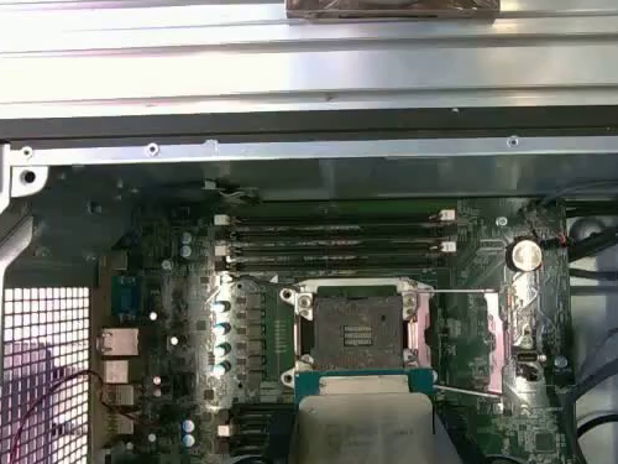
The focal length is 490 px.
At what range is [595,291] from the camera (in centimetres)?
33.0

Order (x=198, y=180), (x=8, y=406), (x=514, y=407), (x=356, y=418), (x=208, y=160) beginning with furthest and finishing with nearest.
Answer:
(x=514, y=407), (x=198, y=180), (x=8, y=406), (x=208, y=160), (x=356, y=418)

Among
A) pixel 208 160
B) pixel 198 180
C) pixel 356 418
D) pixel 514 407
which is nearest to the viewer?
pixel 356 418

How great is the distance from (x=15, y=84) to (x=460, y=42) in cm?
34.1

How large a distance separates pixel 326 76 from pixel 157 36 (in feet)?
0.45

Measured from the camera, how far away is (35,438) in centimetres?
24.7

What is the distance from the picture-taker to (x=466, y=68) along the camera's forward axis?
0.36 meters

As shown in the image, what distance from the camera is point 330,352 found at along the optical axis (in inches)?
12.74

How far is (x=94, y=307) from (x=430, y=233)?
0.22m

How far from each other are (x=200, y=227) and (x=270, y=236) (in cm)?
4.8

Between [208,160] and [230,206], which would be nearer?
[208,160]

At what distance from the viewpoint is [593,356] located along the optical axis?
325 millimetres

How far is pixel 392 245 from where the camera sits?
1.076 feet

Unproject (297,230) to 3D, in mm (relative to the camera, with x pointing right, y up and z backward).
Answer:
(-7, 1, -334)

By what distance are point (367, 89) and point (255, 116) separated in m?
0.20

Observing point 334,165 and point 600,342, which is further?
point 600,342

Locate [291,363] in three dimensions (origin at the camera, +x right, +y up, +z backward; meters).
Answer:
(-0.012, -0.087, -0.327)

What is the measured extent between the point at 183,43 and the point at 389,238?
0.22 meters

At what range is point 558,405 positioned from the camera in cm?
31.1

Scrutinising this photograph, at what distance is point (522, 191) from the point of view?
311mm

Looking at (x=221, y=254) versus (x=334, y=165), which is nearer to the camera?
(x=334, y=165)

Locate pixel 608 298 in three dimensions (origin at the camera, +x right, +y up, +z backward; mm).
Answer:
(209, -47, -329)

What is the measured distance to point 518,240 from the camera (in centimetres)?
32.2
